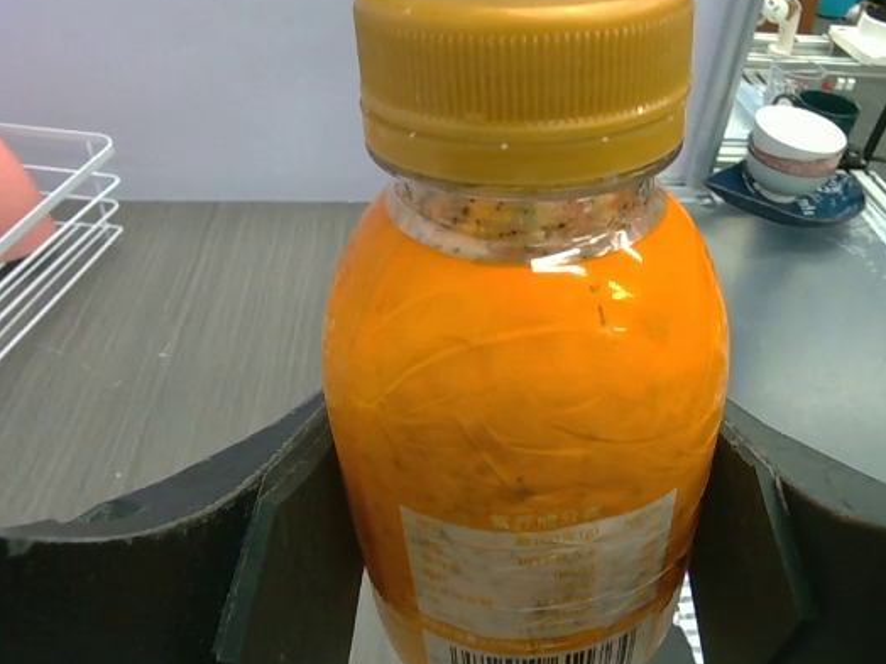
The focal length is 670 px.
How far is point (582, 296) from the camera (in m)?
0.080
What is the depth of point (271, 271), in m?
0.682
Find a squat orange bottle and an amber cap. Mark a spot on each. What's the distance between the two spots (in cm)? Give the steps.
Squat orange bottle: pixel (528, 342), depth: about 7.9 cm
Amber cap: pixel (525, 70), depth: about 6.6 cm
Difference across the image: about 2.8 cm
Depth difference = 7.9 - 6.6 = 1.3 cm
Distance = sqrt(difference across the image^2 + depth difference^2) = sqrt(2.8^2 + 1.3^2) = 3.1 cm
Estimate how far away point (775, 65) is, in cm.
112.7
